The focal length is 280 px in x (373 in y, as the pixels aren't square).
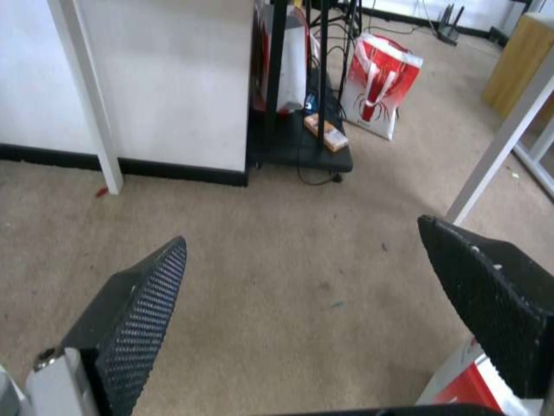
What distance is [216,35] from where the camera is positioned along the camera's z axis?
0.740m

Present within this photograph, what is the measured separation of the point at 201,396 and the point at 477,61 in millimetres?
2792

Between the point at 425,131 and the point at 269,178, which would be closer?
the point at 269,178

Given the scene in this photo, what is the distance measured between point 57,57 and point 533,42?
2.210m

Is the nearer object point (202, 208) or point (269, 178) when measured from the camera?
point (202, 208)

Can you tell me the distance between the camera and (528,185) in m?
1.317

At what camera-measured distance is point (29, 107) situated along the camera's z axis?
0.829m

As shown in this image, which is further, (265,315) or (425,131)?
(425,131)

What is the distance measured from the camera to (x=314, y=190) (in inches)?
41.73

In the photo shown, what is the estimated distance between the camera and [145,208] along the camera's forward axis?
89.1 cm

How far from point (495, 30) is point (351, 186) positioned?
2715mm

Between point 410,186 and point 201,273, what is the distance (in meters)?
0.882

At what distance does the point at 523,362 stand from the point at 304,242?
841mm

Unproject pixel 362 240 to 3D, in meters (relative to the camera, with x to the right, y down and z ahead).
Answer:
(0.287, 0.063, 0.954)

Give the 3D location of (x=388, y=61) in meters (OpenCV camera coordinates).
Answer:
(0.480, -0.502, 1.203)

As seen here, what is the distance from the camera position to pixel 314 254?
2.911 ft

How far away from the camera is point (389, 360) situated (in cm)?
72.6

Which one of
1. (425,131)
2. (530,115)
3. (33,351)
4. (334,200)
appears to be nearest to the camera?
(33,351)

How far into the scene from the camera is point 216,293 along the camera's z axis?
2.498 feet

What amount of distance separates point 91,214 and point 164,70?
399 millimetres

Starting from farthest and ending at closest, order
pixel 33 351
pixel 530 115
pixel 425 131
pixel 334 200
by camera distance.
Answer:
pixel 425 131
pixel 334 200
pixel 530 115
pixel 33 351

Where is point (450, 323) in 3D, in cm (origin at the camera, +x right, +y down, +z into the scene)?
(50.9, 23.7, 82.0)

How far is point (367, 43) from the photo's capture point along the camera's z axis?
1224 mm
